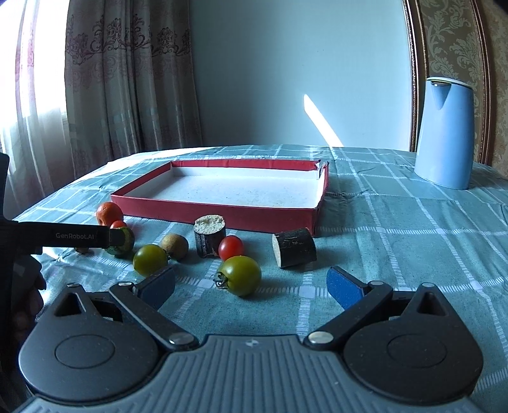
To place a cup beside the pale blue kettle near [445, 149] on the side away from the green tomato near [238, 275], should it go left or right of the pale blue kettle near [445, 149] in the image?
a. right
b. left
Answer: a. right
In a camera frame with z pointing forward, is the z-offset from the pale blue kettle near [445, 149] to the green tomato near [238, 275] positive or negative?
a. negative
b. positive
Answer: a. negative
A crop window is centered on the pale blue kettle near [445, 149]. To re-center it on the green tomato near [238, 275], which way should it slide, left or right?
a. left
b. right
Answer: a. left
